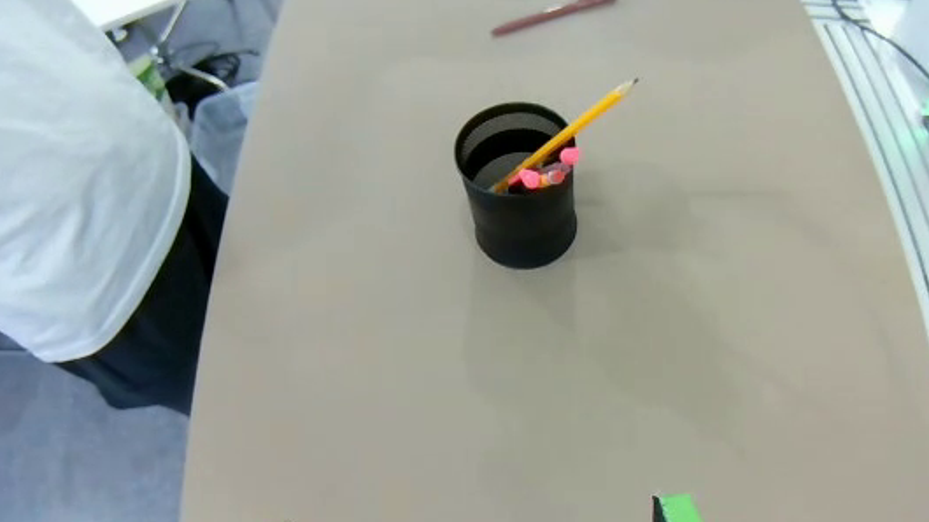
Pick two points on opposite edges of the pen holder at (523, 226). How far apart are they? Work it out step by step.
Physical size ≈ 12.5 cm
Edges: (504, 104), (532, 266)
Size in the image = √((532 − 504)² + (266 − 104)²) = 164 px
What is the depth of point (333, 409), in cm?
47.7
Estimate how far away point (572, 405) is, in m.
0.449
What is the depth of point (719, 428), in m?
0.425
